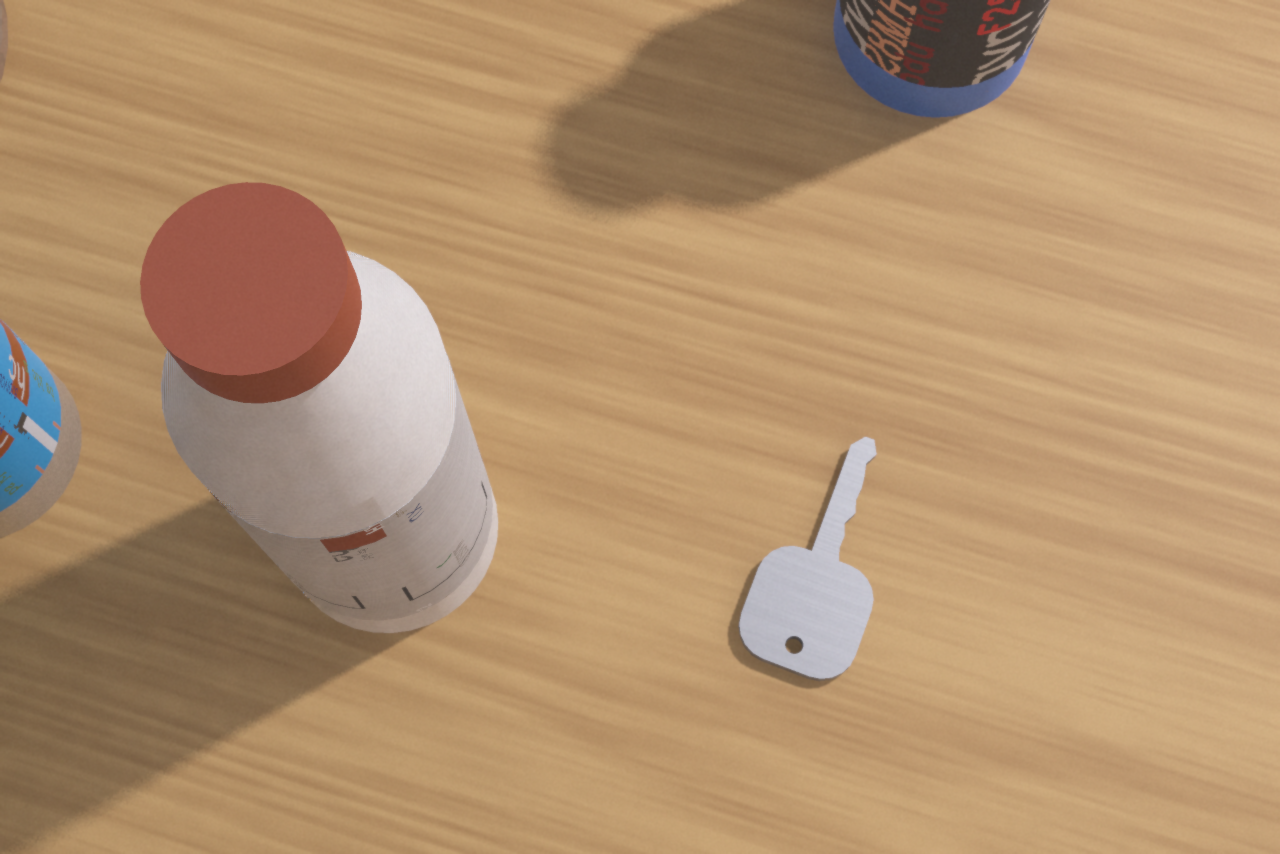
Measured from the camera, the point at column 985, row 23 is 386 mm away.
The range from the camera to the bottle seen at column 318, row 407 is 273 mm.
A string stretched from the bottle seen at column 318, row 407 to the point at column 985, row 23 would measure 189 mm.
The camera is separated from the key seen at column 813, row 591 by 390 mm.
The point at column 846, row 475 lies at roughly 398 mm from the camera.
Judging by eye, the point at column 586, row 452 is 404 mm from the camera.
